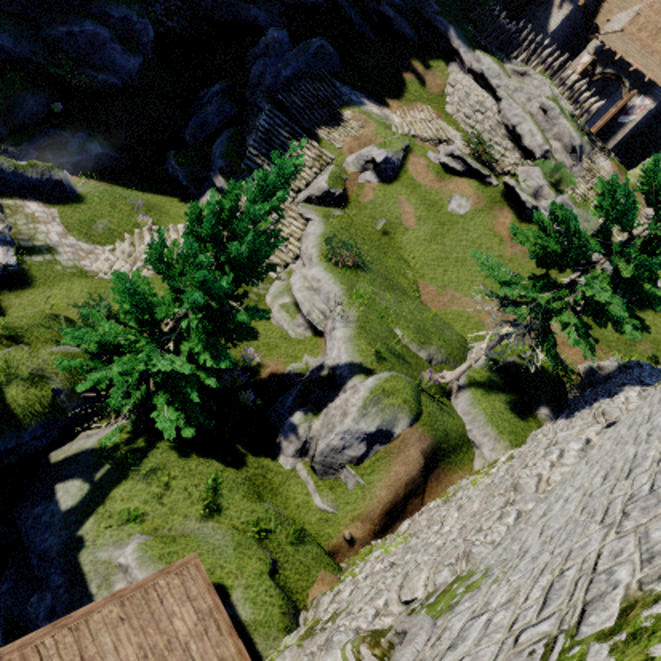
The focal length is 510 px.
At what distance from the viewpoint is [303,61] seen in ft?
90.5

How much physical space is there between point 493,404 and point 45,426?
12.2m

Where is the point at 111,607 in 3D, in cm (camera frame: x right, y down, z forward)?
(-331, 419, 783)

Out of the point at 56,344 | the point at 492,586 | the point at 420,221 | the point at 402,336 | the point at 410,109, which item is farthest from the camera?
the point at 410,109

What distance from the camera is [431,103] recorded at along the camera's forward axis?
31.8m

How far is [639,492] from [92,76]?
27.0 meters

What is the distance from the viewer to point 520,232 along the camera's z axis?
14223 mm

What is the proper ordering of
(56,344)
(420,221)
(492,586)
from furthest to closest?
(420,221) > (56,344) > (492,586)

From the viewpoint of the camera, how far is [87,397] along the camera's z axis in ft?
43.5

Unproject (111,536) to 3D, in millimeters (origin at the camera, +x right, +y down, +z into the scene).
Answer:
(-4617, 4351, 10900)

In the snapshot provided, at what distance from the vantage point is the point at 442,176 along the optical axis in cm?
2569

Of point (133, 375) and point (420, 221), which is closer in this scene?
point (133, 375)

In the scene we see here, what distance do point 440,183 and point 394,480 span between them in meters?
17.4

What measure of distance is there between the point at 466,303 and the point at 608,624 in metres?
19.6

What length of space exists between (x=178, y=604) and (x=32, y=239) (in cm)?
1351

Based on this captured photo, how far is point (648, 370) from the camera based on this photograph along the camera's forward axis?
16.2 metres

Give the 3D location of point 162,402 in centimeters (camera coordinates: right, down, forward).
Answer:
(-400, 172, 1229)

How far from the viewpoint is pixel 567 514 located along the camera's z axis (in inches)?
254

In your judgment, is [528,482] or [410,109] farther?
[410,109]

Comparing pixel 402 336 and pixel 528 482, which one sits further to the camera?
pixel 402 336

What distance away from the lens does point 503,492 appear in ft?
33.9

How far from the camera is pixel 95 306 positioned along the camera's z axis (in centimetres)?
1480

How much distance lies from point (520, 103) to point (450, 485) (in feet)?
83.6
